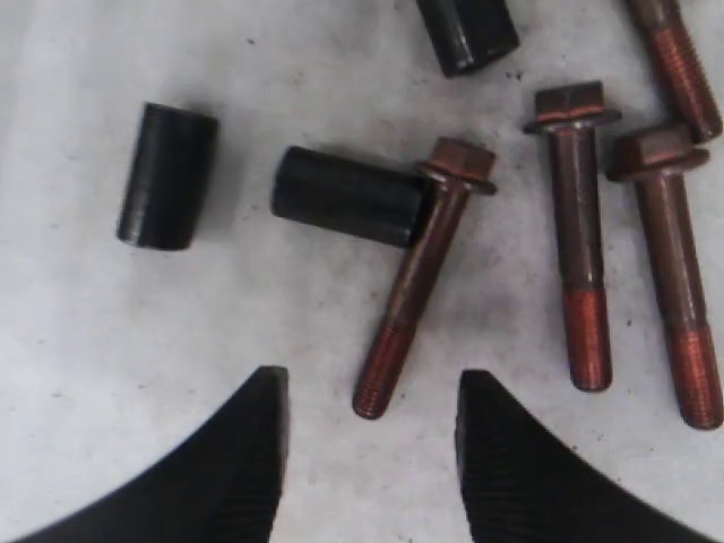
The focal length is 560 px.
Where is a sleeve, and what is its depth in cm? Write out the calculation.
Position in the image: (352, 196)
Opposite edges: (275, 178), (426, 215)
Size in pixels = sqrt((426 - 275)^2 + (215 - 178)^2) = 155 px
Physical size: about 3.6 cm
Distance = focal length * physical size / size in pixels = 560 * 3.6 / 155 = 13.0 cm
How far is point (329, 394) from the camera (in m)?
0.150
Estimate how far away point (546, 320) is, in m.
0.141
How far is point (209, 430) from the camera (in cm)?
8.6
